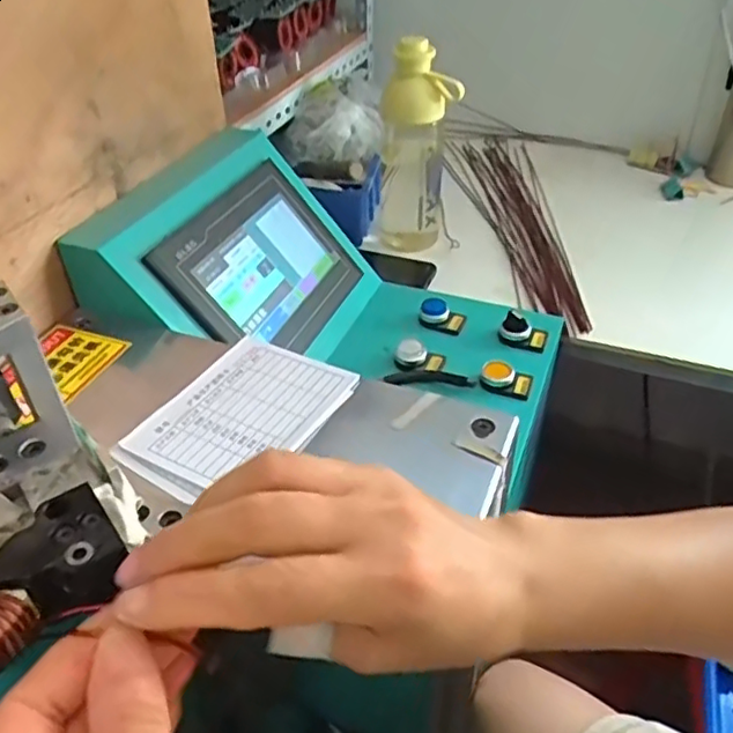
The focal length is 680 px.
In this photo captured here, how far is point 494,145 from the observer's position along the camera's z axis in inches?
44.33

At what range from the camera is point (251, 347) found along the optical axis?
1.634 feet

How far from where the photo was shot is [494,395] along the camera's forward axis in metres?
0.593

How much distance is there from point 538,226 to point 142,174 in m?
0.521

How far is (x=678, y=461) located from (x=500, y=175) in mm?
769

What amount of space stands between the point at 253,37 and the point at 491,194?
1.270ft

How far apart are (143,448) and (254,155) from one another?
36.0cm

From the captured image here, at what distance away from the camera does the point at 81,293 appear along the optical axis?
54.7 cm

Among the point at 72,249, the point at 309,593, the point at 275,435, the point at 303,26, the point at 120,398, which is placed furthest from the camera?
the point at 303,26

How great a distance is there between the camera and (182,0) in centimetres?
59.6

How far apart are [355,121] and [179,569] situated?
30.31 inches

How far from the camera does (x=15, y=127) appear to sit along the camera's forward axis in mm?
467

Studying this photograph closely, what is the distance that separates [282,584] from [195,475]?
218 mm

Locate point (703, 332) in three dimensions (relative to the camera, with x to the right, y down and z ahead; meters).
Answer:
(0.519, -0.053, 1.051)

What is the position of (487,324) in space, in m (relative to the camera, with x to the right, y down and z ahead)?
(0.118, -0.041, 0.667)

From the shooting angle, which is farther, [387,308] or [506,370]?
[387,308]

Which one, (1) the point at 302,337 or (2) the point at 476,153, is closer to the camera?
(1) the point at 302,337

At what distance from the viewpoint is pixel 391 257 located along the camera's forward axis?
2.734 ft

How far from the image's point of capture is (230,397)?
1.501 feet

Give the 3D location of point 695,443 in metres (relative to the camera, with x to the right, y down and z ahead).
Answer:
(0.643, 0.150, 1.335)

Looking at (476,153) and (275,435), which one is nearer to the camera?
(275,435)

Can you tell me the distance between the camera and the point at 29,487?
0.269 m

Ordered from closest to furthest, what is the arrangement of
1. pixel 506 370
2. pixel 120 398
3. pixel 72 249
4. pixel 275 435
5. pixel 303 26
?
pixel 275 435 → pixel 72 249 → pixel 506 370 → pixel 120 398 → pixel 303 26
